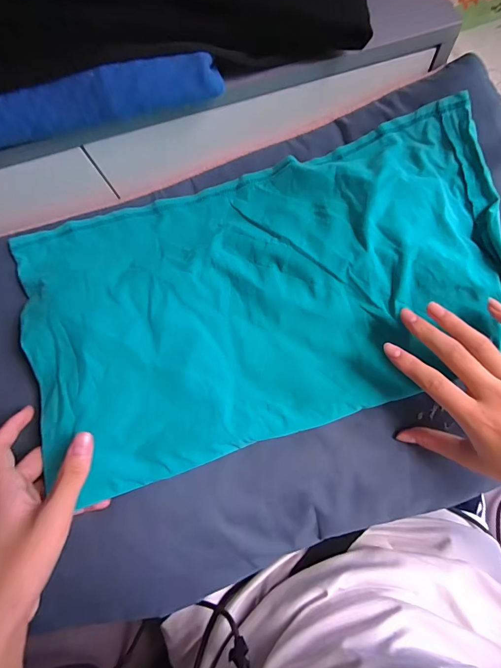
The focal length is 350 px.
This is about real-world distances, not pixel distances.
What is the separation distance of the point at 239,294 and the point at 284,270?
0.050 meters

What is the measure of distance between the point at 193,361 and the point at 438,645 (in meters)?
0.312

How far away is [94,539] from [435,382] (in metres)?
0.343

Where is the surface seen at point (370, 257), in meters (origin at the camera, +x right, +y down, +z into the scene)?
(0.111, -0.072, 0.313)

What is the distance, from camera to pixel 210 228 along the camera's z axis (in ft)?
1.249

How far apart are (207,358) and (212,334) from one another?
2.4 centimetres

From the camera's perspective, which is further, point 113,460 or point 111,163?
point 111,163

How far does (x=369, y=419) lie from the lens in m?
0.330

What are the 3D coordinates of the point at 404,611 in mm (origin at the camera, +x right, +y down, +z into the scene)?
(133, 237, 302)

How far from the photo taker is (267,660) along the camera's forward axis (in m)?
0.321

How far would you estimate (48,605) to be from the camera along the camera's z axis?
14.47 inches

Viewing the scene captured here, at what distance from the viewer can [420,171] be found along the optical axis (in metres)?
0.328

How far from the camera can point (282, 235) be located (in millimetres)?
346

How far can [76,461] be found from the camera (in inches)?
11.73

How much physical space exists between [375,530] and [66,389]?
0.352 metres

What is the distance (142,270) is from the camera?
0.364 meters

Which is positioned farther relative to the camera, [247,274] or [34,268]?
[34,268]

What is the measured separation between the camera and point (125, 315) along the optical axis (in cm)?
34.9

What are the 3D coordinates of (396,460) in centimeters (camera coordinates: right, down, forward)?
(13.9, 11.9, 32.9)

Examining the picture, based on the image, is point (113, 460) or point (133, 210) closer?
point (113, 460)

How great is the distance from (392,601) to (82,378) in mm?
341
